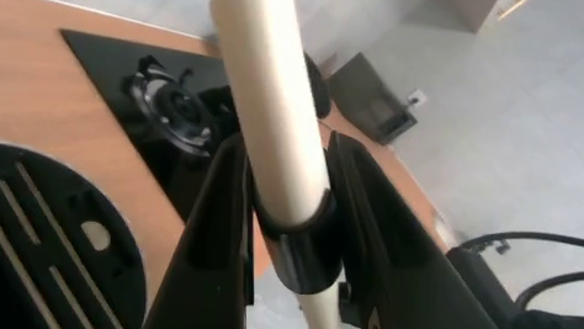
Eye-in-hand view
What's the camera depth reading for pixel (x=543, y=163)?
Looks like 1.60 m.
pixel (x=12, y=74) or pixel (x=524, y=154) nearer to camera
The closer one is pixel (x=12, y=74).
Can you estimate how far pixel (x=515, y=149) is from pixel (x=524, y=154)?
Roughly 0.04 m in a straight line.
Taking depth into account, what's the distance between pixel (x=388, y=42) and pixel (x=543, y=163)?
It comes to 0.78 m.
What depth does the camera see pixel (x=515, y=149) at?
Roughly 1.64 m.
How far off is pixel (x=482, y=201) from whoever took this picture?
Somewhere near 1.69 m.
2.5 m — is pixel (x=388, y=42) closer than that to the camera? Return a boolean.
true
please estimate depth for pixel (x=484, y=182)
The depth is 1.68 m.
